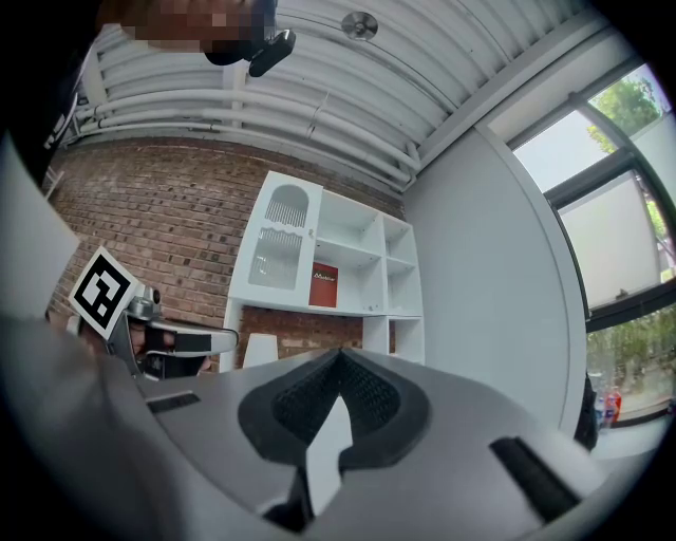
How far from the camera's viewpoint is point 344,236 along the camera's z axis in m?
1.107

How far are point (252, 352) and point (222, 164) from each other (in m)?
1.372

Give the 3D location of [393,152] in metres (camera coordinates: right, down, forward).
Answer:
(0.449, -1.003, 1.149)

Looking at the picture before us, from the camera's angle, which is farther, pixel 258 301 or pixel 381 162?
pixel 381 162

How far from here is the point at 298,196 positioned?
75.9 centimetres

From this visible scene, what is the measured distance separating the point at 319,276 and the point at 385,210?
1.100m

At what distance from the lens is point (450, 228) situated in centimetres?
110.4

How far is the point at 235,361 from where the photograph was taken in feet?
2.166

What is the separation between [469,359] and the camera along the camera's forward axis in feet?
2.510

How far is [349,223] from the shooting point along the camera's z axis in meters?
1.112

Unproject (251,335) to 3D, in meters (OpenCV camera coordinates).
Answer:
(-0.383, 0.283, 0.604)

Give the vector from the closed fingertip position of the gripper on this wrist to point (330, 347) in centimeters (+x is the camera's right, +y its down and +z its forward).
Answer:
(-6.0, 42.3, 81.3)

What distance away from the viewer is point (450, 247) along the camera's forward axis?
3.541 ft

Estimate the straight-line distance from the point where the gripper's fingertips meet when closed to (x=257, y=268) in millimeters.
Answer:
575

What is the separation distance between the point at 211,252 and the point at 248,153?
94.9 centimetres

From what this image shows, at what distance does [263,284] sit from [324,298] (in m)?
0.359

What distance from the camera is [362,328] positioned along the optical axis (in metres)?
1.049

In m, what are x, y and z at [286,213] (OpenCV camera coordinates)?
(-0.254, -0.261, 0.700)

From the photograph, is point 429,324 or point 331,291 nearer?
point 331,291

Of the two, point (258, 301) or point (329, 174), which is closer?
point (258, 301)

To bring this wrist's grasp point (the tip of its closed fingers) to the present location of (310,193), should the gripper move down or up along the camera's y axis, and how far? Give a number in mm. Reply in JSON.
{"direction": "up", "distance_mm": 452}

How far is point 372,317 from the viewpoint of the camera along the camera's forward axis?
89.4 cm

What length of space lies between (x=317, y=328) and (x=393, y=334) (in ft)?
1.764

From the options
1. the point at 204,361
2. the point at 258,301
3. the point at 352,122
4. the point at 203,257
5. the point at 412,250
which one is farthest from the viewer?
the point at 352,122

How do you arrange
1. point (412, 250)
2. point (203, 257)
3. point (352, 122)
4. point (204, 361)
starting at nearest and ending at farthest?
1. point (204, 361)
2. point (203, 257)
3. point (412, 250)
4. point (352, 122)

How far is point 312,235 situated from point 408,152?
5.018 feet

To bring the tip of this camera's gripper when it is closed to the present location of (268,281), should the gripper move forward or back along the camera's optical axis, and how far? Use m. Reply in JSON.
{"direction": "forward", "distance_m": 0.478}
